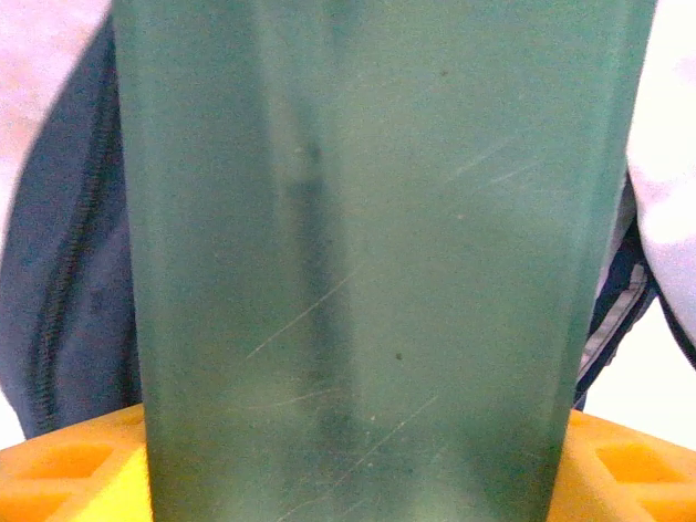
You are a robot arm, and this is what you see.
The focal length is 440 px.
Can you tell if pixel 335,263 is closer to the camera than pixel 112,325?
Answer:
Yes
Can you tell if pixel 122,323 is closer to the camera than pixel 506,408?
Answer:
No
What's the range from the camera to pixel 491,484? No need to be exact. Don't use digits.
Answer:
Seven centimetres
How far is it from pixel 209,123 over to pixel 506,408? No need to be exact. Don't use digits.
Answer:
Six centimetres
